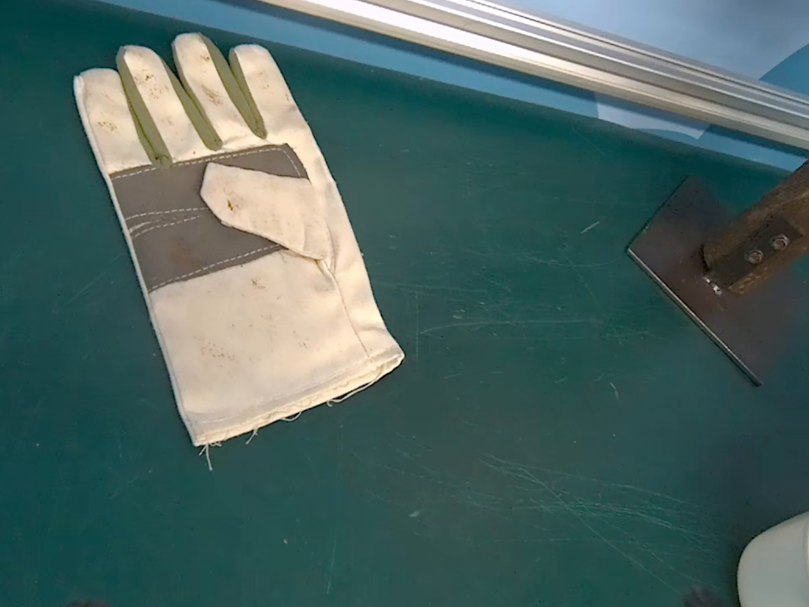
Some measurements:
width (the glove) ... 0.127 meters
the glove length ... 0.225 meters
the glove depth value ... 0.321 meters
